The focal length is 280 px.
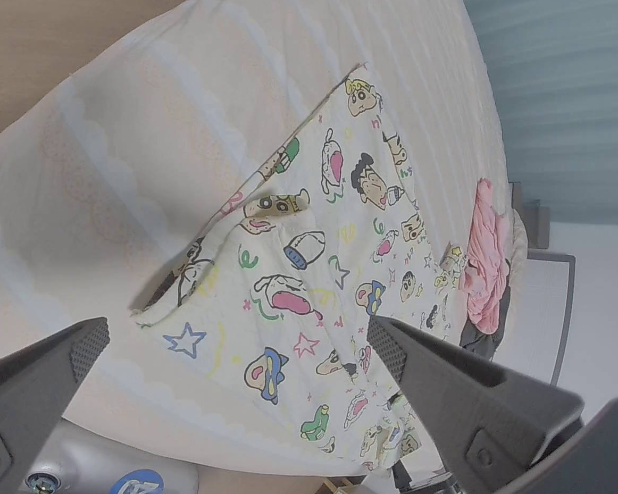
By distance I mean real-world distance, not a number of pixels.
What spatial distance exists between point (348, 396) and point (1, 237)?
35.9cm

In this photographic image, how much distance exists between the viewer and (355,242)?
282 millimetres

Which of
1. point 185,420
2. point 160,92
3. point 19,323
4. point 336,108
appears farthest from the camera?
point 336,108

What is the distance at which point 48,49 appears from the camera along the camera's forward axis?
0.915 feet

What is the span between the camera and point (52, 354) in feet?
0.164

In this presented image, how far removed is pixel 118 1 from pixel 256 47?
1.786 ft

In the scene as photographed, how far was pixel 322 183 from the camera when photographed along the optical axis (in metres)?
0.241

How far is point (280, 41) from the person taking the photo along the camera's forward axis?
7.60 inches

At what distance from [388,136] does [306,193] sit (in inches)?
6.37

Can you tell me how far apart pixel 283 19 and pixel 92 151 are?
7.86 inches

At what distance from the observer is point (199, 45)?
14.8cm

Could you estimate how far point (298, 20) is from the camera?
205 mm

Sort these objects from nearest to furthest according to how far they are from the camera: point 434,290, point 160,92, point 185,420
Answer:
point 160,92
point 185,420
point 434,290

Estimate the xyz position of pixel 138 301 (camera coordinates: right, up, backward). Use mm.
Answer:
(-96, -35, -141)

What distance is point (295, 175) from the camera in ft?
0.711

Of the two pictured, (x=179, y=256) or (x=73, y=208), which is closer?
(x=73, y=208)

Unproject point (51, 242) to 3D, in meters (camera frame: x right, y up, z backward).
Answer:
(-0.130, -0.004, -0.103)

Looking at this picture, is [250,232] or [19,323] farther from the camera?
[250,232]

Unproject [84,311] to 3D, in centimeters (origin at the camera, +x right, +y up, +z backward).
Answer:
(-11.7, -4.1, -11.9)

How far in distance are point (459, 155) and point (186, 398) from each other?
647 mm

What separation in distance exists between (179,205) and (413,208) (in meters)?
0.313

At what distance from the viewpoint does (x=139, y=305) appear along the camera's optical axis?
0.462ft

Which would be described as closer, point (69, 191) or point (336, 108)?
point (69, 191)
